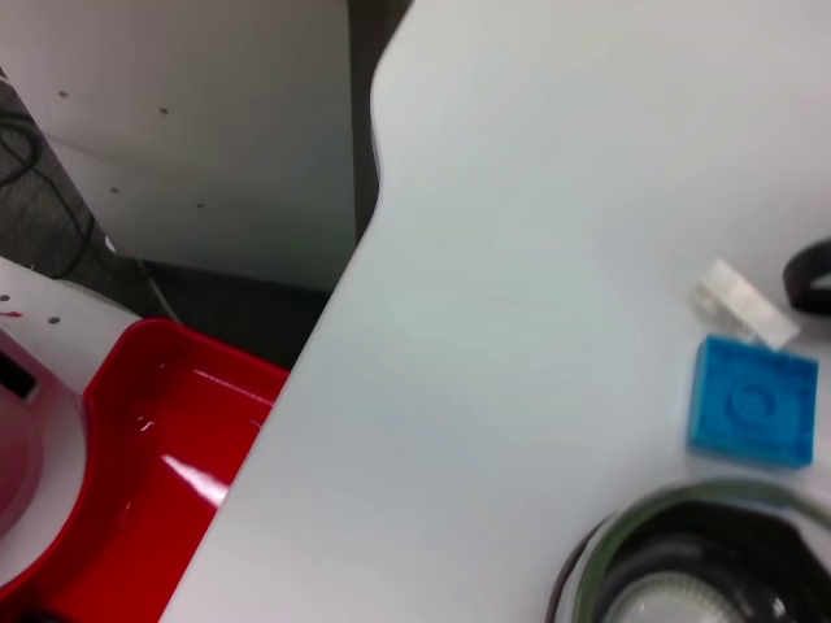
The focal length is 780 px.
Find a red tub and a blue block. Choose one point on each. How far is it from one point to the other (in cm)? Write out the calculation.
Red tub: at (144, 454), depth ≈ 75.0 cm
Blue block: at (753, 404), depth ≈ 22.9 cm
Offset in the image plane ≈ 37.5 cm
Depth offset = 75.0 - 22.9 = 52.1 cm
Total distance = sqrt(offset in the image plane^2 + depth offset^2) = sqrt(37.5^2 + 52.1^2) = 64.2 cm
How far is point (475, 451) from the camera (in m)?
0.229
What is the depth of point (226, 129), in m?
0.768
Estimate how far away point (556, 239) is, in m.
0.257
